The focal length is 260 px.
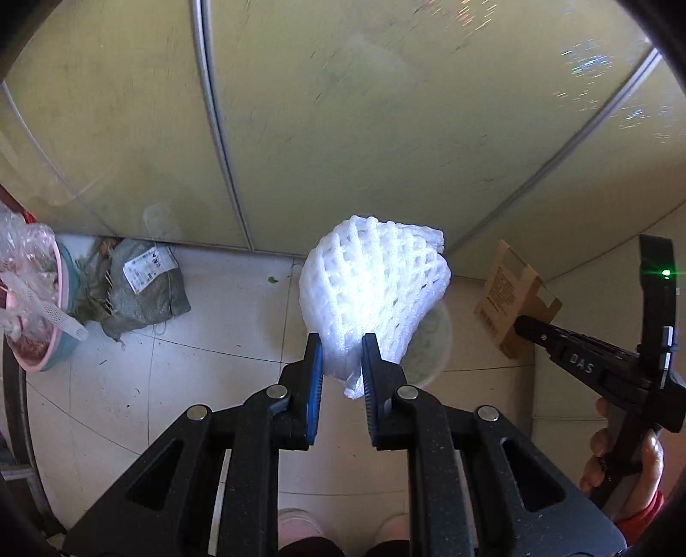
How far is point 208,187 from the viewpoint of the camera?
343 millimetres

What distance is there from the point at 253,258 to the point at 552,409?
78.0cm

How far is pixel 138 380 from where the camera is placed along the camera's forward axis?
39.9 cm

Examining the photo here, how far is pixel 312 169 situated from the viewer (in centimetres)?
31.0

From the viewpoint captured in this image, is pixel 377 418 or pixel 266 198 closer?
pixel 377 418

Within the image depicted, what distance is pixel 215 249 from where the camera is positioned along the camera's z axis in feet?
1.695

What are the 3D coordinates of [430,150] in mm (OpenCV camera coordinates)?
(96, -139, 257)

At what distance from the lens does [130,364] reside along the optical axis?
1.322 feet

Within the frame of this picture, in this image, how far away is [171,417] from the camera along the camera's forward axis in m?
0.395

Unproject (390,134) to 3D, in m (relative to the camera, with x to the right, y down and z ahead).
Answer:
(0.049, -0.148, 0.244)

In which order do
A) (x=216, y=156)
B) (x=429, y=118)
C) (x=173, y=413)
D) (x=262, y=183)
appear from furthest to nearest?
(x=173, y=413)
(x=262, y=183)
(x=216, y=156)
(x=429, y=118)

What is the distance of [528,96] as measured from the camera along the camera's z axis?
15.5cm

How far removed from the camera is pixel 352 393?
0.123 m

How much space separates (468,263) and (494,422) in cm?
51.8

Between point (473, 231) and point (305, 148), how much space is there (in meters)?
0.306

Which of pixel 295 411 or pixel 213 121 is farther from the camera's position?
pixel 213 121

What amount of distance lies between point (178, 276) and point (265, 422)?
52.4 cm

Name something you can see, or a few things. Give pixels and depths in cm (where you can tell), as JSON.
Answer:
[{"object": "pink basin", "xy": [30, 317]}, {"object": "yellowish cabinet doors", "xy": [343, 128], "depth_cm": 24.2}, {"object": "grey sack", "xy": [143, 287], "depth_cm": 42.3}, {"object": "white foam mesh fruit sleeve", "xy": [373, 291]}]
